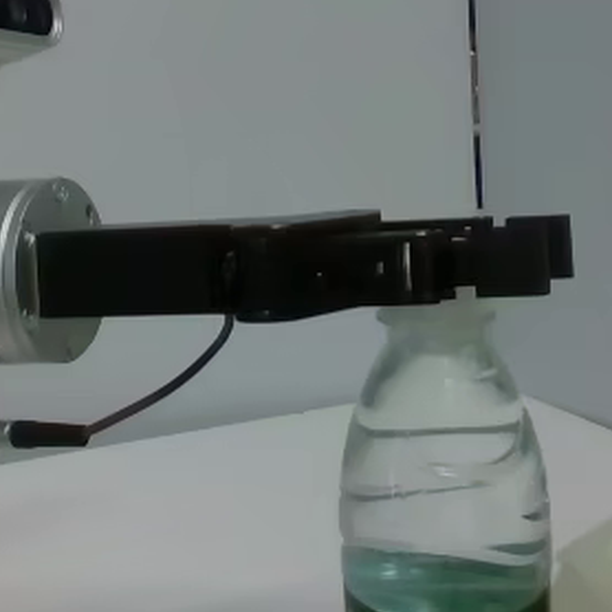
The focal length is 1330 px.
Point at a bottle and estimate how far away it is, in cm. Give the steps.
Position in the image: (443, 509)
Opposite edges: (342, 494), (547, 494)
Apparent span = 547 − 342 = 205 px
Physical span ≈ 5.9 cm
Distance from the camera = focal length × physical span ÷ apparent span = 1330 × 5.9 ÷ 205 = 38.3 cm
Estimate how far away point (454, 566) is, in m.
0.37
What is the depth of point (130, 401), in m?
0.84
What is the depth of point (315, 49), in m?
0.86
